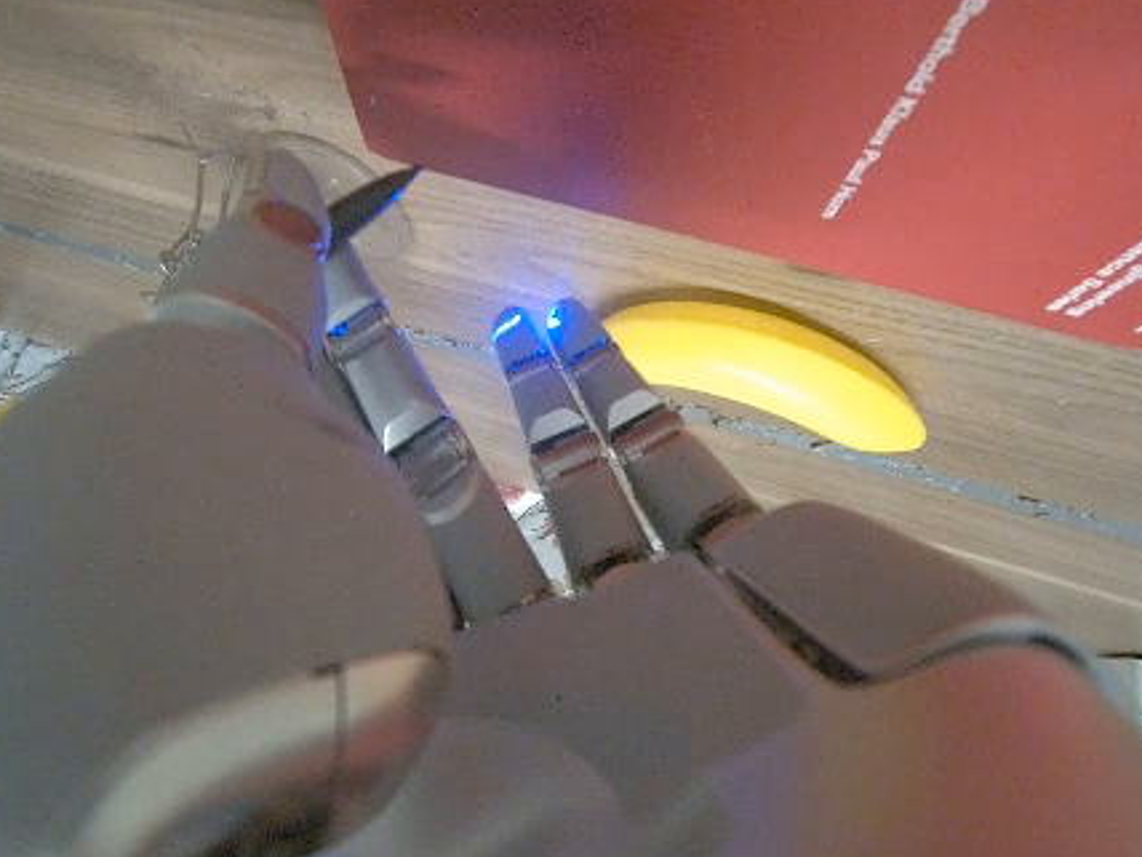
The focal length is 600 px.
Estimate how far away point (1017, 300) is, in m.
0.161
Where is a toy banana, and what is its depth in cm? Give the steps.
Position in the image: (767, 369)
Opposite edges: (609, 315), (919, 415)
Apparent size = √((919 − 609)² + (415 − 315)²) = 326 px
Real size ≈ 14.1 cm
Distance from the camera = focal length × real size / apparent size = 600 × 14.1 / 326 = 26.0 cm
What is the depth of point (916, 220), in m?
0.149
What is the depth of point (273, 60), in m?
0.215
